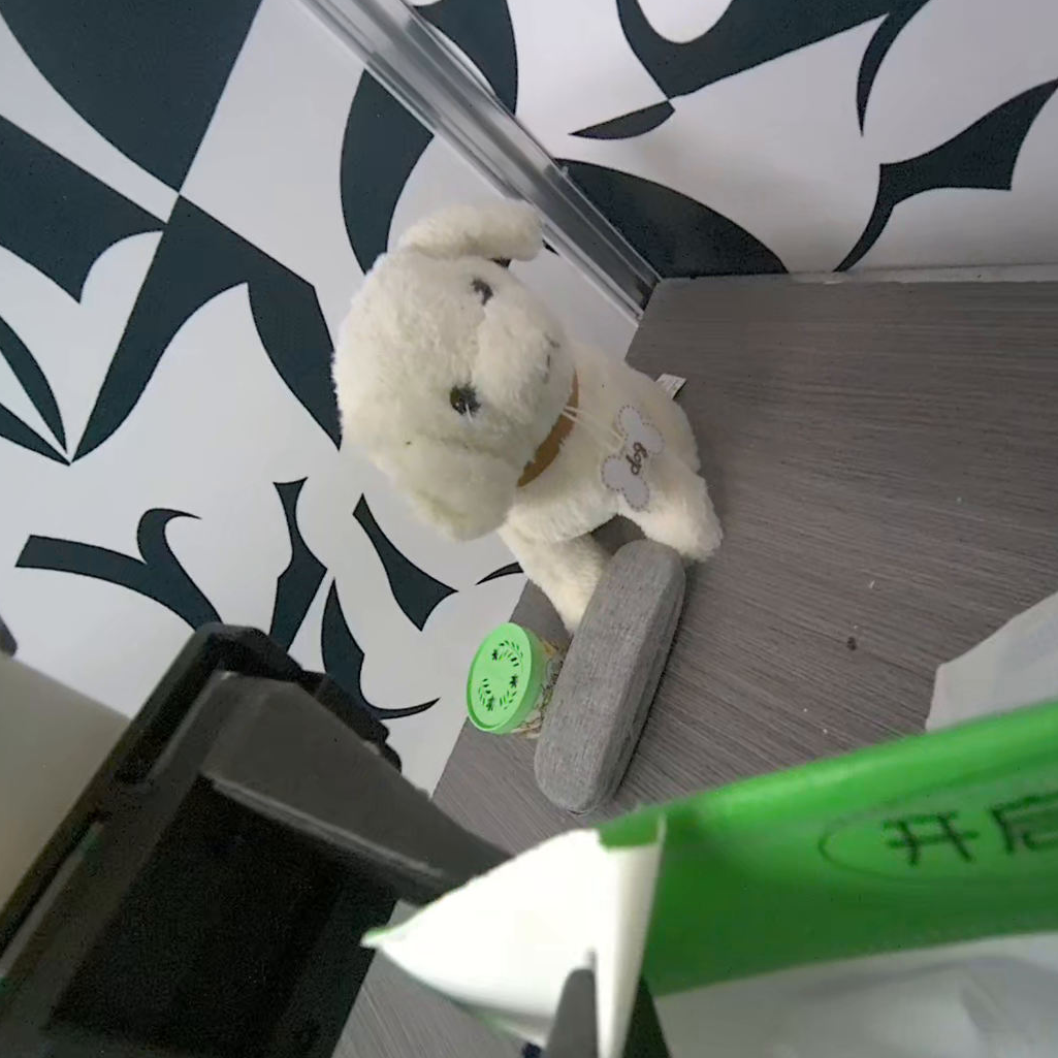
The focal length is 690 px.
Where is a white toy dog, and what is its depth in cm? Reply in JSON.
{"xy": [517, 430], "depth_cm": 33.3}
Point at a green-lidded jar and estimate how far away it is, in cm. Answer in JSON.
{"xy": [511, 679], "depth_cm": 44.2}
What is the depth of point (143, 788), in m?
0.124
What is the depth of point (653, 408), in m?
0.415
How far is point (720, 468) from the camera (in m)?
0.438
